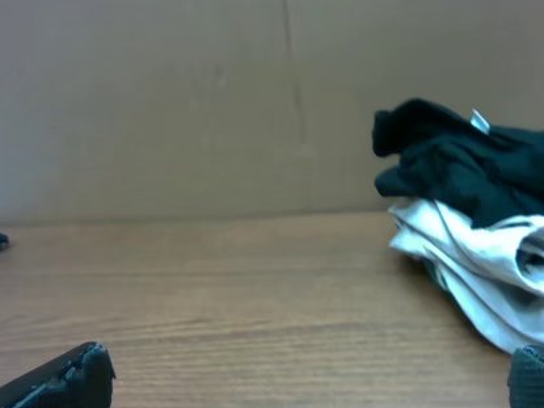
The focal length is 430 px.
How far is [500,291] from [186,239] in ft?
1.472

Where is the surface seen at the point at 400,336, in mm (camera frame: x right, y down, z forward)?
(116, 119, 372)

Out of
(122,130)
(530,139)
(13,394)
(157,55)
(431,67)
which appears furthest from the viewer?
(122,130)

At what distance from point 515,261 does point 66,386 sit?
0.956 ft

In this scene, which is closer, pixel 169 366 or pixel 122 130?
pixel 169 366

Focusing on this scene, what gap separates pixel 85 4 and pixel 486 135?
52.1cm

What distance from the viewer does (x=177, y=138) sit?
640 millimetres

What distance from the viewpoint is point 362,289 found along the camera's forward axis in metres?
0.448

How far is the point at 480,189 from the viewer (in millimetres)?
331

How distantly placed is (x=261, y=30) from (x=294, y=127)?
0.430ft

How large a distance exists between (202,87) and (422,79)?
0.292 metres

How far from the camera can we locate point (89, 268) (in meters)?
0.602

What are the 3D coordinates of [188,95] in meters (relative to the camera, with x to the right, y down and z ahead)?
(-0.114, -0.150, 0.602)

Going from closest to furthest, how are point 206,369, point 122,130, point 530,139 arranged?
point 530,139 < point 206,369 < point 122,130

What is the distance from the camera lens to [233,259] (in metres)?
0.561

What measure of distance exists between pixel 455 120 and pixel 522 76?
0.204 metres

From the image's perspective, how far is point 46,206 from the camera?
2.526ft

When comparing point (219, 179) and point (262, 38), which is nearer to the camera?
point (262, 38)

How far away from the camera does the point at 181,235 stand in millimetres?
656

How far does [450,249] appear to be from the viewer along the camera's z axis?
34.7 centimetres

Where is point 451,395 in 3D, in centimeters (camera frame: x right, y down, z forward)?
(13.4, 14.3, 30.3)

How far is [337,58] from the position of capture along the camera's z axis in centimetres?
53.4
